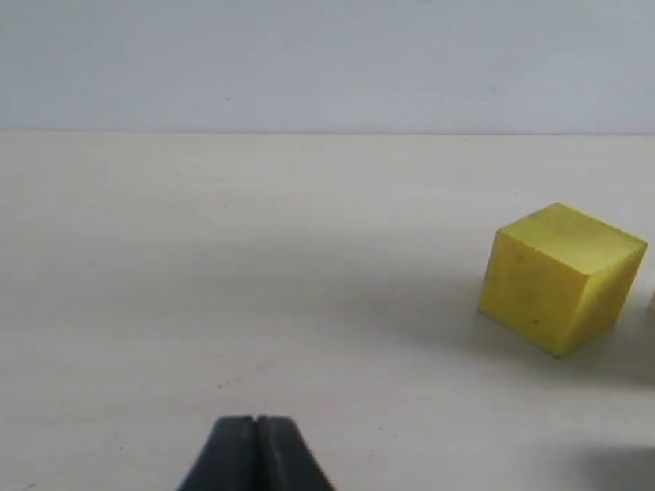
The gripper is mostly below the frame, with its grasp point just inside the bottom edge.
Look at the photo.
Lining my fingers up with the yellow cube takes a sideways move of 167mm to the right.
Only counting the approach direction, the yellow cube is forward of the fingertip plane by 253mm.
